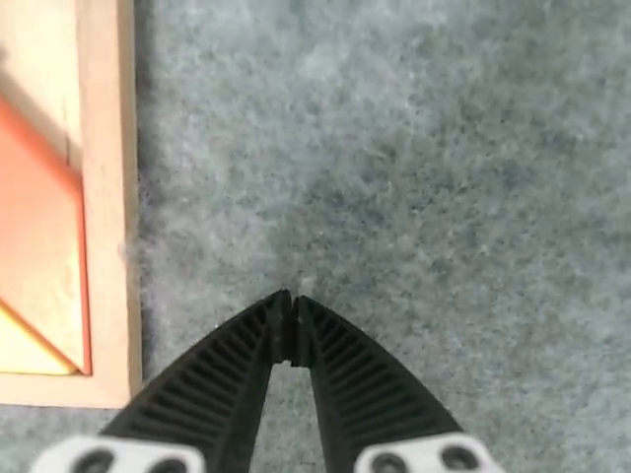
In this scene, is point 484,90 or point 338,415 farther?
point 484,90

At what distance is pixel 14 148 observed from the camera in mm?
103

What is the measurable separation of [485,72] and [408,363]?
82mm

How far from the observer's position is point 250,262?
12.1cm

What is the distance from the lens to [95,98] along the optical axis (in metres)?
0.103

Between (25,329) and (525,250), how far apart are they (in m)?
0.134

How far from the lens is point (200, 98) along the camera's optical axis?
0.366 ft

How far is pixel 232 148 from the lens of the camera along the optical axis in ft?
0.375

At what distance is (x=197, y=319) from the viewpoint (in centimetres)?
12.4

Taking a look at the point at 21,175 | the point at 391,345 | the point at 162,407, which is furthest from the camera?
the point at 391,345

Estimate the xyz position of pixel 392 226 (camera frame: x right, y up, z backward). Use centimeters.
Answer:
(1.8, 0.3, -12.1)

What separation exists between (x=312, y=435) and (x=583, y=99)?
119mm

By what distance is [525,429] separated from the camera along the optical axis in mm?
138

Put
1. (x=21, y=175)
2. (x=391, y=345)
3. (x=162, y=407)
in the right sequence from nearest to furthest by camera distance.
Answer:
(x=162, y=407) < (x=21, y=175) < (x=391, y=345)

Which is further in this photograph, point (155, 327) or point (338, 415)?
point (155, 327)

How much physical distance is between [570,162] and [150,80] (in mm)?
110

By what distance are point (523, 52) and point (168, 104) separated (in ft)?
0.294

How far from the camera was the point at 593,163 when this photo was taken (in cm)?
11.8

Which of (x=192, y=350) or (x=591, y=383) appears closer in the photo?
(x=192, y=350)

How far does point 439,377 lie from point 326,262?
0.162 ft

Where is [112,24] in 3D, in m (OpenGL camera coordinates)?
(-0.047, 0.047, -0.099)

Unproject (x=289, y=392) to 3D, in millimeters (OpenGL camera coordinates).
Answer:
(-10, -45, -130)

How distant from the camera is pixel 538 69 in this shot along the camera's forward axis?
11.2cm
